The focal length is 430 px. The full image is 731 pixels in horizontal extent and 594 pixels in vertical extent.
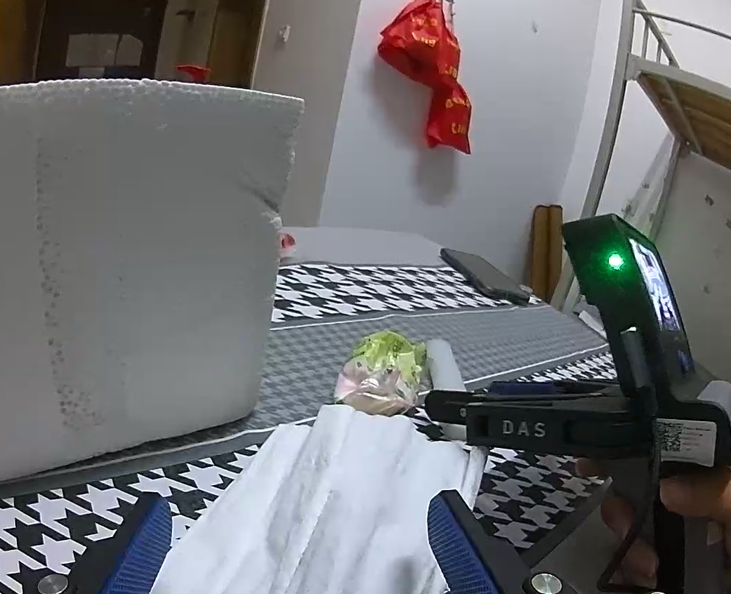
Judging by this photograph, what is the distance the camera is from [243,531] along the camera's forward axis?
119mm

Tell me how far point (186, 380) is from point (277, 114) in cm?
12.4

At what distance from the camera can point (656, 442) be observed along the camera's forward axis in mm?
138

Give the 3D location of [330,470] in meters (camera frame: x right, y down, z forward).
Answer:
(-0.011, 0.058, 0.136)

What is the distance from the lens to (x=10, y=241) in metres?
0.107

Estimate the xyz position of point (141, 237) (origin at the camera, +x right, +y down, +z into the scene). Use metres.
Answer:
(-0.080, -0.025, 0.143)

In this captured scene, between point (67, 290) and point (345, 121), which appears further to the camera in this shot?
point (345, 121)

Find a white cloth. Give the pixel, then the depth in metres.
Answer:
(317, 539), 0.115 metres

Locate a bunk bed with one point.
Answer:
(717, 104)

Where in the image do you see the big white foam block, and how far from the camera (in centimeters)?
(69,272), 12.7 centimeters

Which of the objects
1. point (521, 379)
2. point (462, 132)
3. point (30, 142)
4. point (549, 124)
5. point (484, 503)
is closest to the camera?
point (30, 142)

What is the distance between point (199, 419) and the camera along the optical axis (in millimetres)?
195

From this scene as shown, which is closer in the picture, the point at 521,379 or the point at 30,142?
the point at 30,142

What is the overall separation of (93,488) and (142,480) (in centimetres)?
2.3

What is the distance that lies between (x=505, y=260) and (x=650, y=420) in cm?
228.1

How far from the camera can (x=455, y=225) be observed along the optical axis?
196.3cm

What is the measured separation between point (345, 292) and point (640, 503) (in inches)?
12.87

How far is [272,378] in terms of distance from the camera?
10.39 inches

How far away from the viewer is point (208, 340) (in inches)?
7.19

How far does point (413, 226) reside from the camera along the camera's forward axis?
1.810 m
